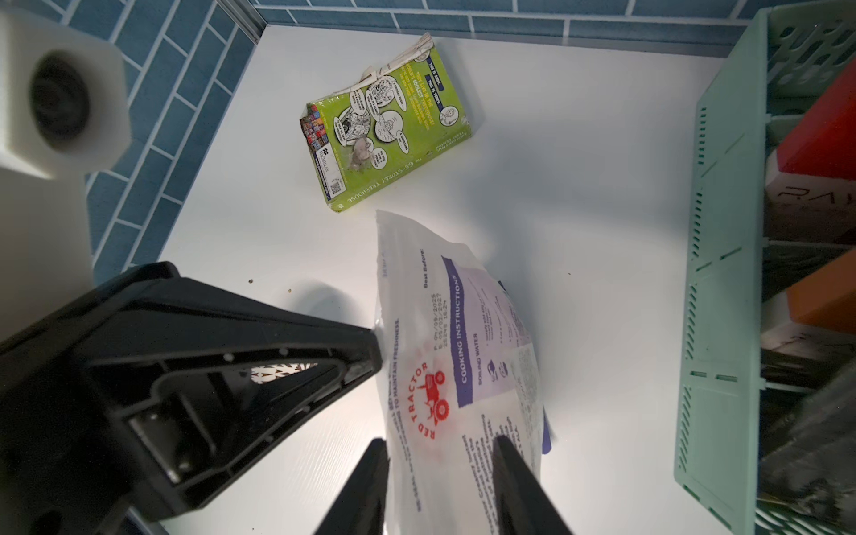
(1) To close the sideways distance to the green-covered book, should the arm shift right or left as seen by the wrist camera?
Solution: Left
(2) In a 1x2 grid whose cells are indexed by increasing x, which cell contains the green rack at pixel (735, 119), column 1 or column 0?
Solution: Column 1
(3) If the gripper needs to reach the green-covered book, does it go left or right from the camera's viewpoint?
Solution: Left
